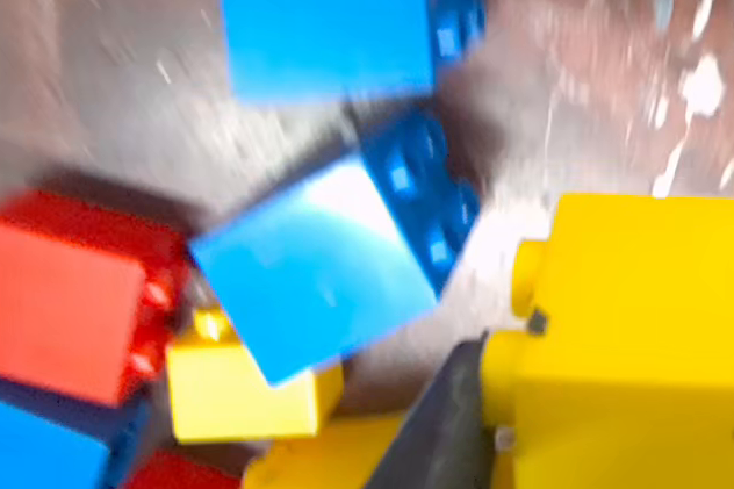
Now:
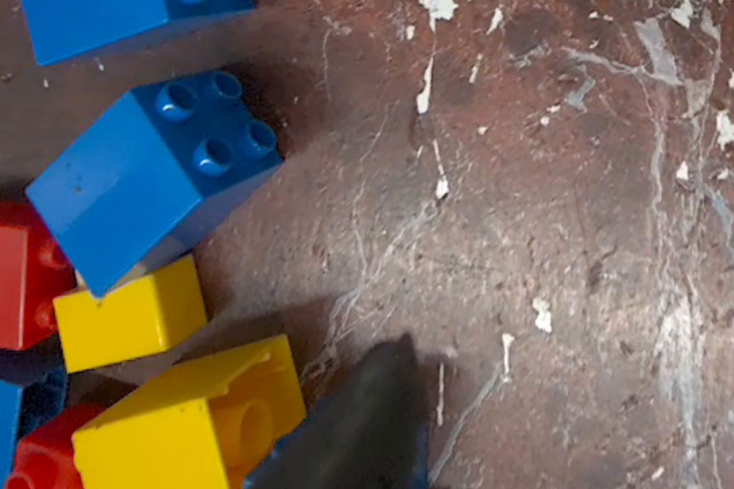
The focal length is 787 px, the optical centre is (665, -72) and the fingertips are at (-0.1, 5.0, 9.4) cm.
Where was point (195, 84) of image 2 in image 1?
[408, 136]
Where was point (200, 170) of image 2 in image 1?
[432, 262]
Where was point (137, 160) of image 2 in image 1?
[364, 244]
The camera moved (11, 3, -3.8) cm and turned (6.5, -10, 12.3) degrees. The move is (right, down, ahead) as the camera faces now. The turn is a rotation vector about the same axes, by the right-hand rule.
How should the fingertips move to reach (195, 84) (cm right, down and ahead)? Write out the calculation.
Same point in image 1: (408, 136)
Lens distortion: small
Without the rotation = (408, 136) rotated by (-6.5, 10, -12.3) degrees = (604, 261)
Disparity in x = 604 - 195 = 409 px
Pixels from centre = 604 - 665 = -61 px
Depth = (focal length × move right - pixels from centre × move ahead) / disparity = (787 × 11 - (-61) × (-3.8)) / 409 = (8657 - 231.8) / 409 = 8425.2 / 409 = 20.6 cm
Right of the camera ≈ -12.3 cm
Down from the camera ≈ 3.8 cm
Offset = (right, down, depth) - fingertips = (-12.3, 3.8, 20.6) - (-0.1, 5.0, 9.4) = (-12.2, -1.2, 11.2) cm
Would the fingertips close on that exact spot? no
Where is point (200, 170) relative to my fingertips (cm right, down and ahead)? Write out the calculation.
Same point in image 1: (432, 262)
Lens distortion: small
Without the rotation = (432, 262) rotated by (-6.5, 10, -12.3) degrees = (653, 391)
Disparity in x = 653 - 200 = 453 px
Pixels from centre = 653 - 665 = -12 px
Depth = (focal length × move right - pixels from centre × move ahead) / disparity = (787 × 11 - (-12) × (-3.8)) / 453 = (8657 - 45.6) / 453 = 8611.4 / 453 = 19.0 cm
Right of the camera ≈ -11.2 cm
Down from the camera ≈ 5.4 cm
Offset = (right, down, depth) - fingertips = (-11.2, 5.4, 19.0) - (-0.1, 5.0, 9.4) = (-11.1, 0.4, 9.6) cm
Would the fingertips close on that exact spot? no
